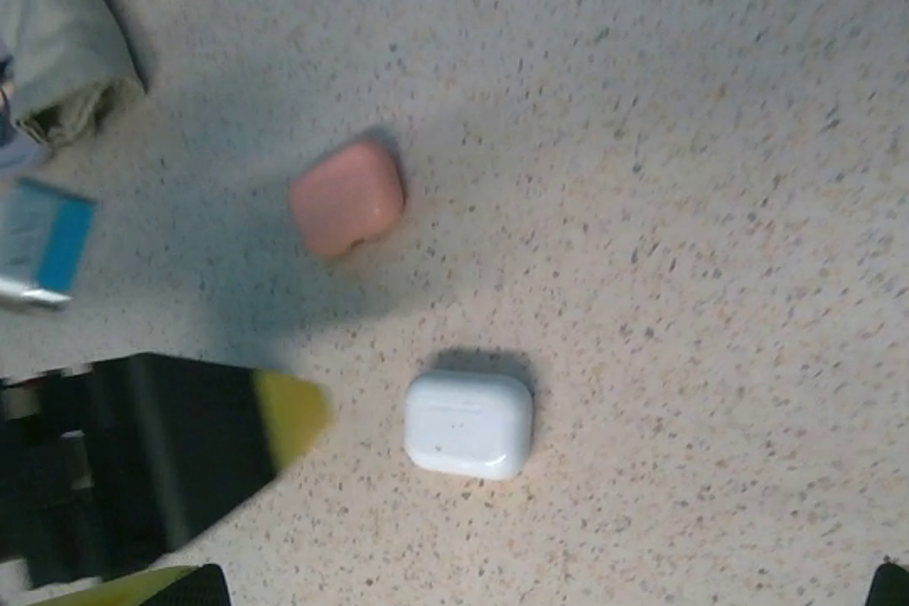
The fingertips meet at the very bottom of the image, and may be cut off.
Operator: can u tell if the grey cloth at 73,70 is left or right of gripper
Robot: left
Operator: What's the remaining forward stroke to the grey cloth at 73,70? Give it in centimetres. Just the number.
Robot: 33.4
